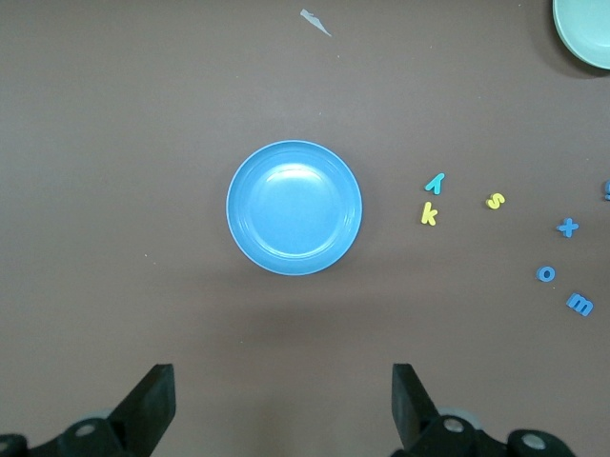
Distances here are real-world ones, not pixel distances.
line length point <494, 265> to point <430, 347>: 17 centimeters
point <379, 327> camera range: 59 centimeters
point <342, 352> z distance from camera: 59 centimeters
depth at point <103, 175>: 55 centimeters
